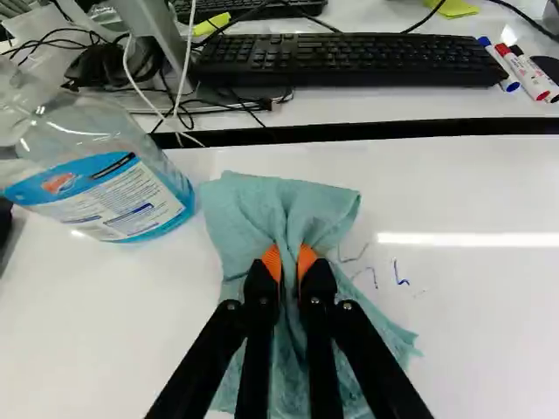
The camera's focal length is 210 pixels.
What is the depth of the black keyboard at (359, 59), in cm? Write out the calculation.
Actual span: about 42.7 cm
Edge pixels: (197, 59), (493, 59)
Apparent span = 493 - 197 = 296 px
Distance from the camera = focal length * actual span / apparent span = 210 * 42.7 / 296 = 30.3 cm
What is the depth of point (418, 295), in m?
0.191
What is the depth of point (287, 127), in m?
0.287
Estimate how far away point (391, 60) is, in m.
0.287
